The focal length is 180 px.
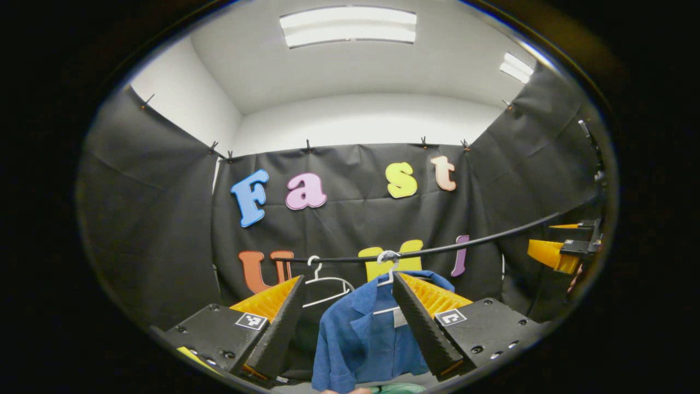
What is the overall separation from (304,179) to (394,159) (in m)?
0.53

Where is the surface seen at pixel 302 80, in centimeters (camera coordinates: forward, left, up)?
(171.3, 59.8, 177.7)

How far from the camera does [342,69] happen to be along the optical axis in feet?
5.34

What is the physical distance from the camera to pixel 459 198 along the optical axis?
85.1 cm

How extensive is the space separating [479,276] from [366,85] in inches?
104.58

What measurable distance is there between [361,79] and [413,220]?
2.20m

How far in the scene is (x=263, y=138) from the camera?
71.72 inches

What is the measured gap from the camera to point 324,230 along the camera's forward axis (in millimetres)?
799

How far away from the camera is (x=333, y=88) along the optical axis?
1.97 meters

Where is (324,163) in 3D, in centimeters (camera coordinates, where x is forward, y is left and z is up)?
(96.3, 13.9, 23.6)

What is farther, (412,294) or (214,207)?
(214,207)

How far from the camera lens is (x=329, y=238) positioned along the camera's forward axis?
78.5 centimetres

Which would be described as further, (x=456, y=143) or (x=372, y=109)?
(x=372, y=109)

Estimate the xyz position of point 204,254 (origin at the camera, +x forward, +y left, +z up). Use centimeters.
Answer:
(58.4, 69.3, -29.8)

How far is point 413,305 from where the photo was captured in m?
0.09

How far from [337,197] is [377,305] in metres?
0.61

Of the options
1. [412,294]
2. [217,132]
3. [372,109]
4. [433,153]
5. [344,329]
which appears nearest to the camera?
[412,294]

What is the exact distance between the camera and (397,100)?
6.585 feet

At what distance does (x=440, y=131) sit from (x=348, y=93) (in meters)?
1.42

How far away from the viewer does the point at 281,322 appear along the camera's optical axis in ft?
0.24

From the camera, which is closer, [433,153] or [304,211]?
[304,211]

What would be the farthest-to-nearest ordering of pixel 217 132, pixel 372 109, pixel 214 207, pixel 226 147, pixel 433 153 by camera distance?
pixel 372 109
pixel 226 147
pixel 217 132
pixel 433 153
pixel 214 207

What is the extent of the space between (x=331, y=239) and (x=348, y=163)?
48.2 centimetres
